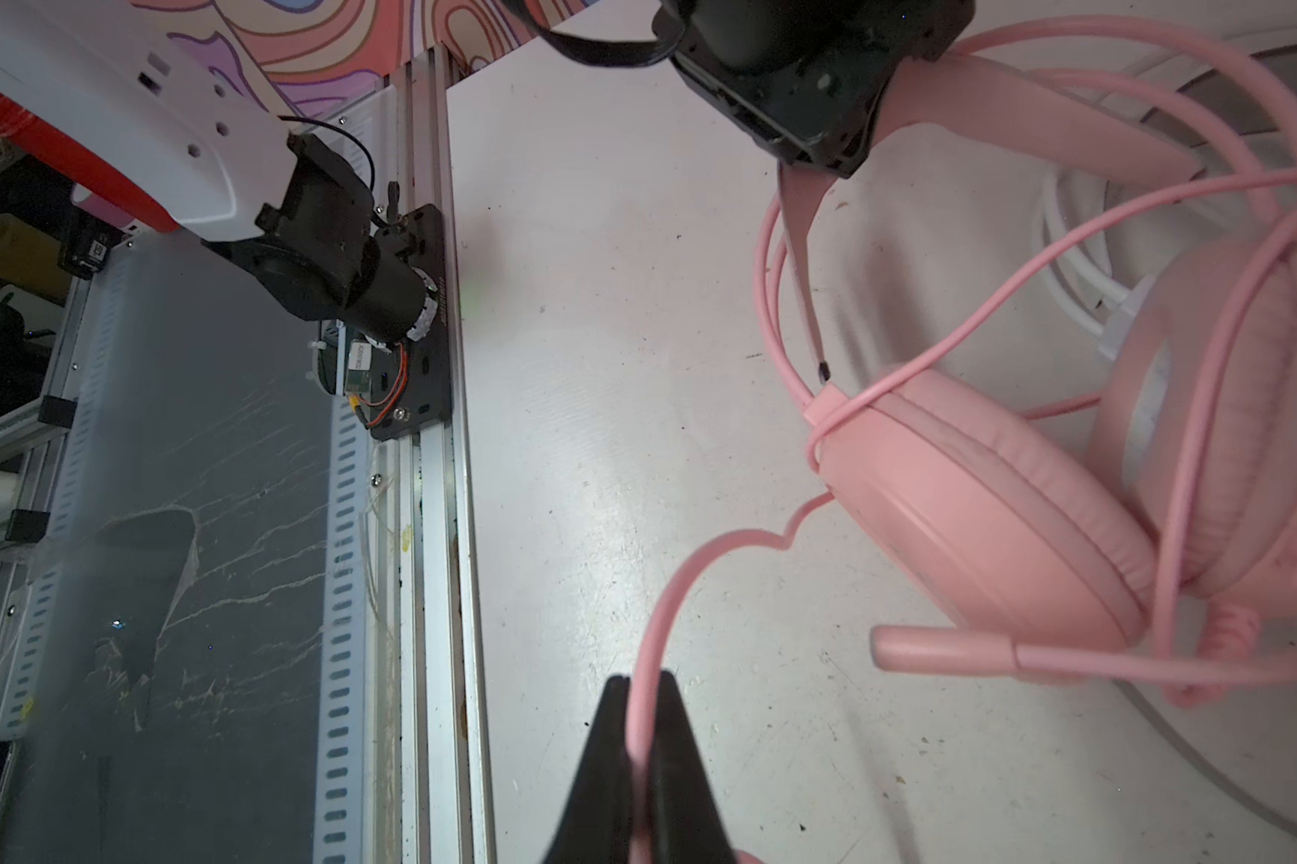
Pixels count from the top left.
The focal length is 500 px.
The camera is 11.7 in above the table.
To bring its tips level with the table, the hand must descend 7.8 in.
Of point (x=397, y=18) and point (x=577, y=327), point (x=577, y=327) is lower.
